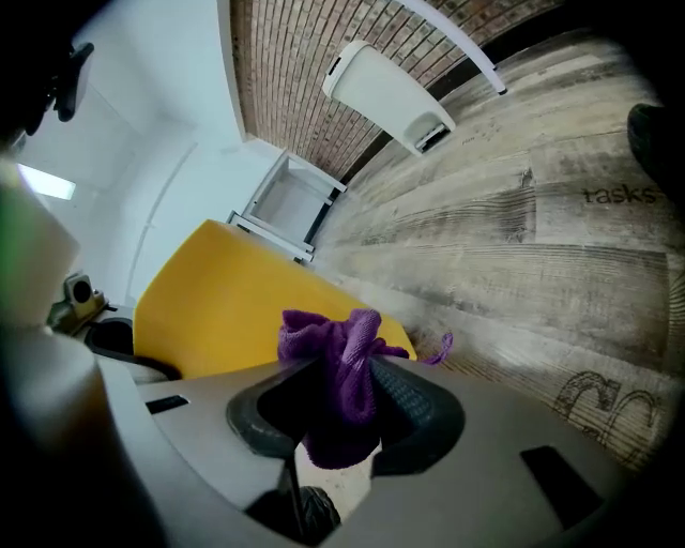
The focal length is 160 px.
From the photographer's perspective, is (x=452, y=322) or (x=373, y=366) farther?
(x=452, y=322)

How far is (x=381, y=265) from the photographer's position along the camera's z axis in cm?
40.2

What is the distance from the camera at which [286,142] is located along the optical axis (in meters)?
1.46

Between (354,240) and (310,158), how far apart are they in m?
1.61

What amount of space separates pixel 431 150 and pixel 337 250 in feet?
1.92

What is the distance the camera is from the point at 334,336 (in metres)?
0.10

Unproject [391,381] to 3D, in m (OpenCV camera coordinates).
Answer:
(0.022, 0.053, 0.072)

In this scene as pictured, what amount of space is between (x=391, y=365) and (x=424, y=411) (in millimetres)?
31

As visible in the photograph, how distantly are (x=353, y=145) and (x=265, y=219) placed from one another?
128.4 cm

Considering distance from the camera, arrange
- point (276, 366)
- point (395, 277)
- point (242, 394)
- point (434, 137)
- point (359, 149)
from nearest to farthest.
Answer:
1. point (242, 394)
2. point (276, 366)
3. point (395, 277)
4. point (434, 137)
5. point (359, 149)

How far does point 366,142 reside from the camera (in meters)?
1.11

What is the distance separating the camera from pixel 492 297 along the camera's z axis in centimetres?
15.5

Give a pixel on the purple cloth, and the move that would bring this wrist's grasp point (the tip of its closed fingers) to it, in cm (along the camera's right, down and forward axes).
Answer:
[333,344], offset (-0.2, -0.8, -0.4)

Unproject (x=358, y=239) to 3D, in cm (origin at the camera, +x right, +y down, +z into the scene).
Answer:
(4.2, -14.9, 63.4)

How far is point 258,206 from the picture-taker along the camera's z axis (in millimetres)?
1444

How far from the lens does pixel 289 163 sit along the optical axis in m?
1.65

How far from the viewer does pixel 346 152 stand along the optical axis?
1315mm

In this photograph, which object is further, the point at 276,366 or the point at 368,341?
the point at 368,341
